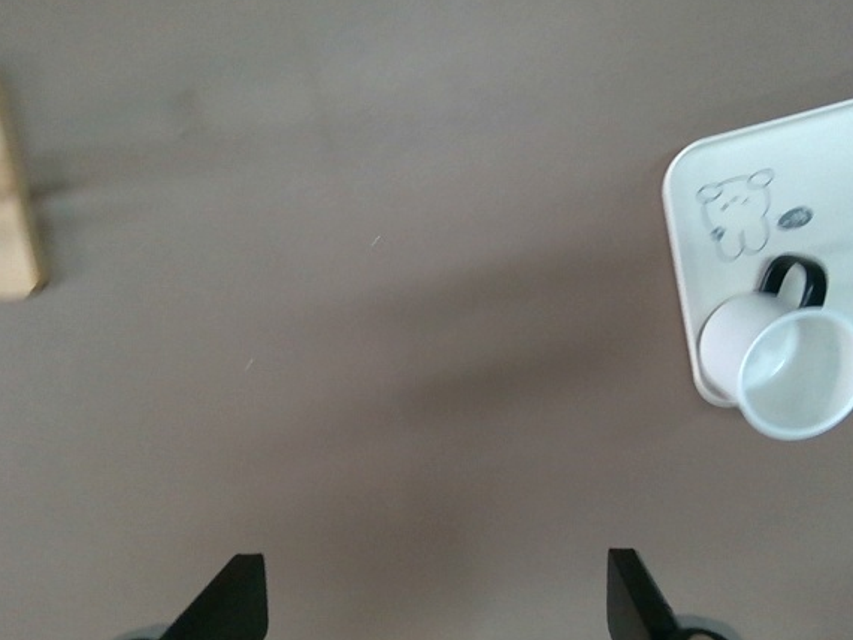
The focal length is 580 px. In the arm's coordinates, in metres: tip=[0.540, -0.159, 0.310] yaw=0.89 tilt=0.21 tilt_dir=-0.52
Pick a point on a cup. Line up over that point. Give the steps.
Cup: at (792, 365)
Where the gripper would land: (449, 307)
Offset right in the image ≈ 0.287 m
Offset up in the image ≈ -0.056 m
Image right, in the arm's axes = (cos(yaw), sin(yaw)) = (cos(0.89), sin(0.89)) = (0.629, 0.777)
Image up, in the arm's axes = (-sin(yaw), cos(yaw)) = (-0.777, 0.629)
Move = offset right × image right + offset up × image up = 0.287 × (0.629, 0.777) + (-0.056) × (-0.777, 0.629) = (0.224, 0.188) m
Goal = tip + move = (0.540, -0.159) + (0.224, 0.188) = (0.764, 0.029) m
Length of the move = √(0.224² + 0.188²) = 0.292 m
Lined up already (within 0.02 m)? 0.292 ≥ 0.02, so no
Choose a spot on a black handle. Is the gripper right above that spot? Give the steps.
Black handle: at (816, 278)
Where the gripper would land: (449, 307)
Offset right in the image ≈ 0.259 m
Offset up in the image ≈ 0.030 m
Image right, in the arm's axes = (cos(yaw), sin(yaw)) = (cos(0.89), sin(0.89)) = (0.629, 0.777)
Image up, in the arm's axes = (-sin(yaw), cos(yaw)) = (-0.777, 0.629)
Move = offset right × image right + offset up × image up = 0.259 × (0.629, 0.777) + 0.030 × (-0.777, 0.629) = (0.140, 0.220) m
Goal = tip + move = (0.540, -0.159) + (0.140, 0.220) = (0.680, 0.061) m
Length of the move = √(0.140² + 0.220²) = 0.261 m
Lined up (within 0.02 m)? 0.261 ≥ 0.02, so no
